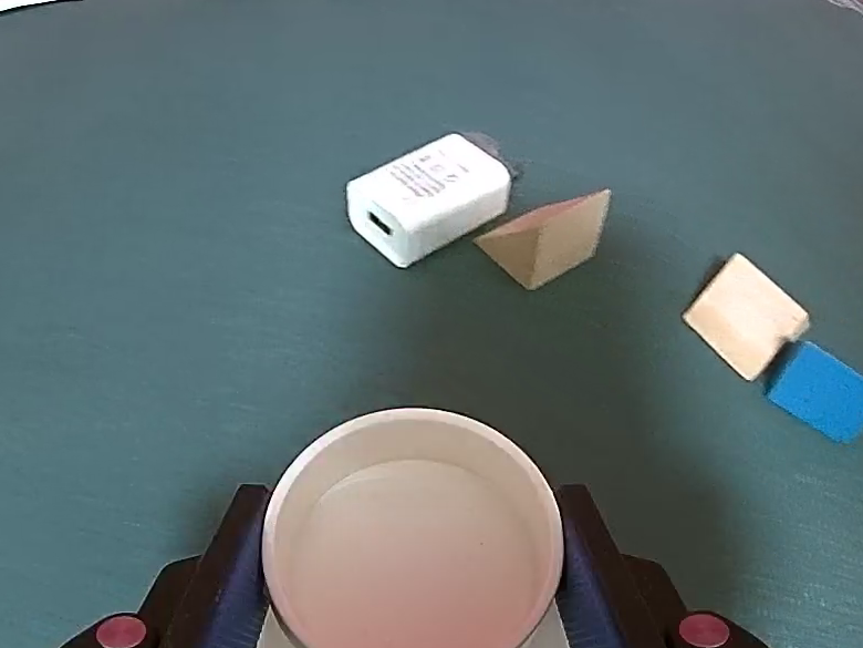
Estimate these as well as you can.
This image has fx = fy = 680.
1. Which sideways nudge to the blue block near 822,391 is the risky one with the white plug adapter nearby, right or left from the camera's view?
Left.
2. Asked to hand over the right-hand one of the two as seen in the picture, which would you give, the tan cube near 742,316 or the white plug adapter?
The tan cube.
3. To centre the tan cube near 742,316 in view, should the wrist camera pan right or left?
Right.
